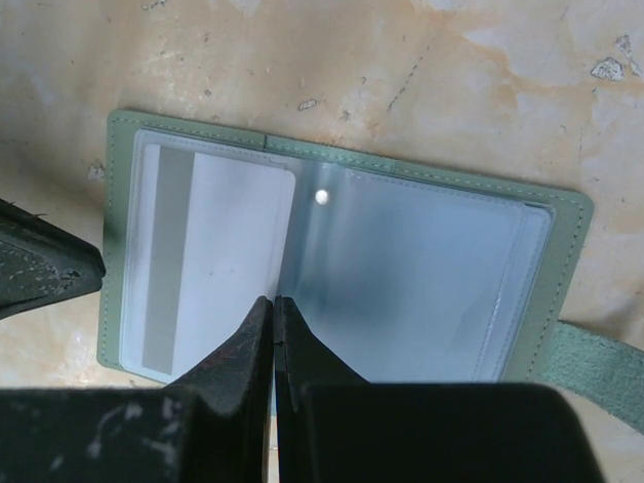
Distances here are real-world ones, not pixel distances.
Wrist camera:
how far away is point (438, 290) from point (32, 132)
Tell me briefly. Answer: It's about 16.2 centimeters.
Can you tell how far point (563, 103) is from the camera? Tell me briefly. Answer: I'd say 13.3 centimeters.
Give me the range from the camera to point (136, 370). Tell me briefly. Answer: Around 17.6 centimeters.
